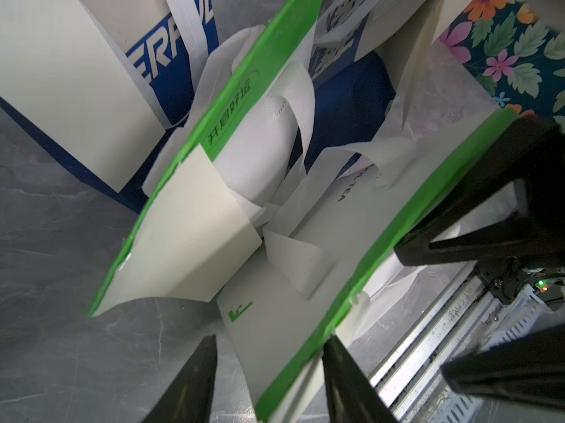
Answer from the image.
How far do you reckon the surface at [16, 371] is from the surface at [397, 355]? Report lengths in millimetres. 478
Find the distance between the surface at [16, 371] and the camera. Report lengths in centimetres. 25.5
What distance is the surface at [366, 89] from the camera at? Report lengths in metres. 0.257
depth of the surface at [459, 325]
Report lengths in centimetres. 38.2
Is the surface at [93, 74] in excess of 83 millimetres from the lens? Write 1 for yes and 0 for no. 1
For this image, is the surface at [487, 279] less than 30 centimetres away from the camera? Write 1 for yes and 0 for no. 0
